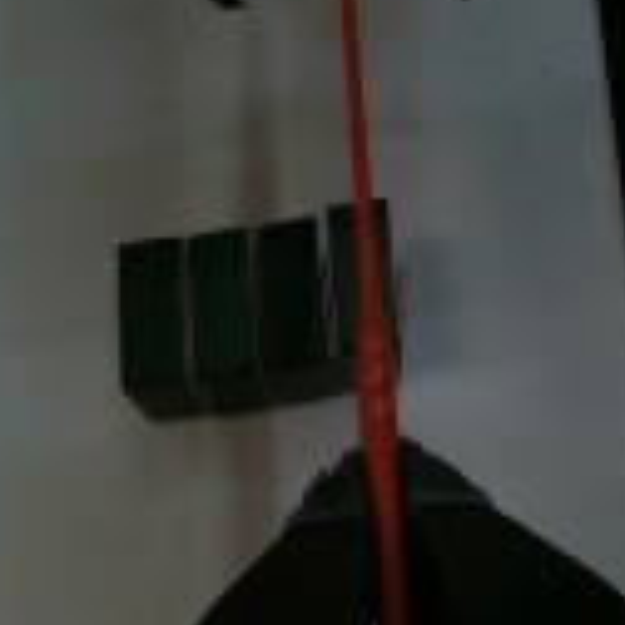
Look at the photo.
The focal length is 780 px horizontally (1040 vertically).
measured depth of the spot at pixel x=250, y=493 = 26.3 centimetres
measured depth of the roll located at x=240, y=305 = 23.8 centimetres
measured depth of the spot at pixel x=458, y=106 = 29.1 centimetres
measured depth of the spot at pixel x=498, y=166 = 28.3 centimetres
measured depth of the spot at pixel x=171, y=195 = 29.5 centimetres
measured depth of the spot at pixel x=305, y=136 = 29.5 centimetres
